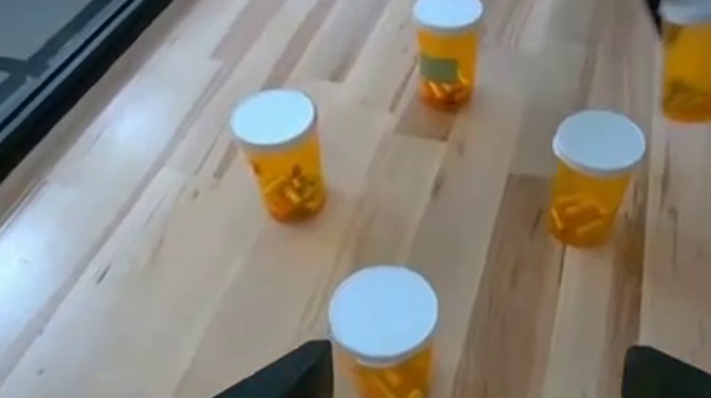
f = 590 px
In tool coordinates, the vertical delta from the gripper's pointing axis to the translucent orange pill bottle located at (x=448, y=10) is 8.5 cm up.
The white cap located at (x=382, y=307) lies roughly 13.6 cm from the fingertips.
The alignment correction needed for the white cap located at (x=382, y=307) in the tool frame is 3.1 cm left and 4.0 cm down.
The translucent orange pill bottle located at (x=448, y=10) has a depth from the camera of 37.3 cm.
